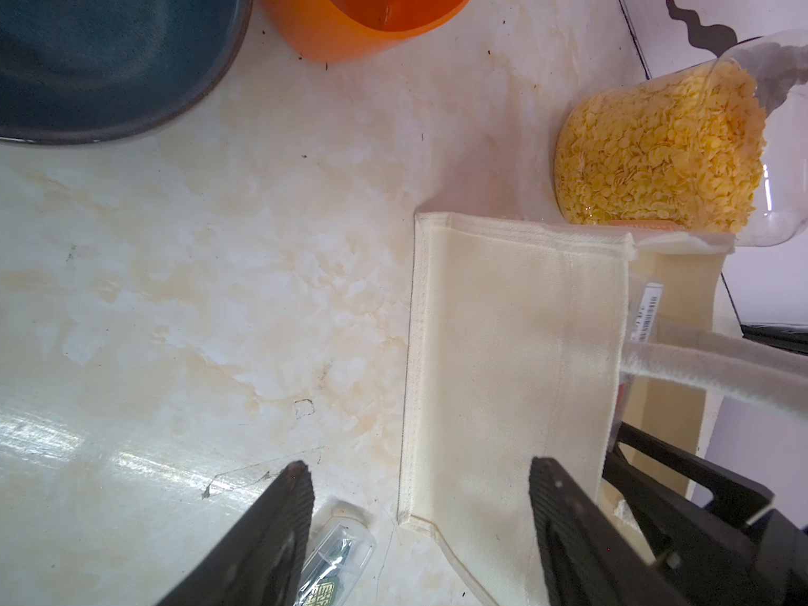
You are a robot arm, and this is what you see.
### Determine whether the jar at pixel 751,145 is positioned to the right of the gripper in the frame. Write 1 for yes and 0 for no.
1

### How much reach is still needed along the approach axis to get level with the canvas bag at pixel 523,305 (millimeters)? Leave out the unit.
91

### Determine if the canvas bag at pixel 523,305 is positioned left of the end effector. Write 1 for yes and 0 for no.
0

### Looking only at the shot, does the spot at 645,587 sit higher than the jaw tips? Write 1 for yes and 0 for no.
0

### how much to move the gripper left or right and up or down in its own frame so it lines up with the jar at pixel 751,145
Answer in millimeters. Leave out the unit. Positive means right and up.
225, 60

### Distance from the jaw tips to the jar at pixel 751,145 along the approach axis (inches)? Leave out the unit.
7.4

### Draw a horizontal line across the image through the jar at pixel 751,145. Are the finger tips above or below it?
below

